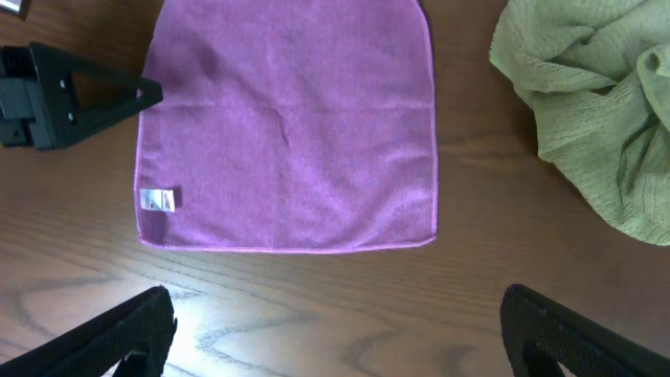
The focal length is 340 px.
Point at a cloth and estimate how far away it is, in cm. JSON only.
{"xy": [287, 142], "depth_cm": 34.0}
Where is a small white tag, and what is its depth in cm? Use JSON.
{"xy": [157, 199], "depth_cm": 33.3}
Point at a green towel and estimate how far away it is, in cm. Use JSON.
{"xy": [580, 50], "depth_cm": 32.6}
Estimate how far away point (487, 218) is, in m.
0.345
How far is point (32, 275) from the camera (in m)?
0.326
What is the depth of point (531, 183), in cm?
34.9
